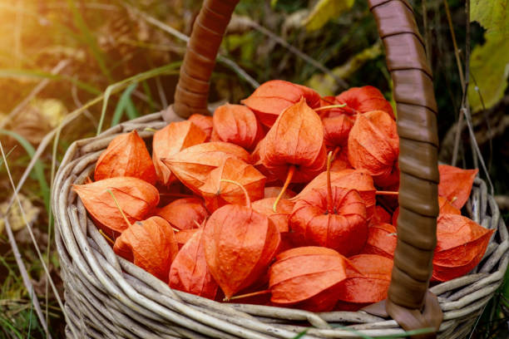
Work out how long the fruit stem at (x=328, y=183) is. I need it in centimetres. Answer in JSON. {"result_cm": 3.5}
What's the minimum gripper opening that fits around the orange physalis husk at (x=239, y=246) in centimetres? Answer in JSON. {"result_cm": 4.0}
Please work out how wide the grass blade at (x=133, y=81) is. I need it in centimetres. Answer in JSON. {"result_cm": 0.6}
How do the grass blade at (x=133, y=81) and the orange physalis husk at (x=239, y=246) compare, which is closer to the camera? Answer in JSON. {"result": "orange physalis husk"}
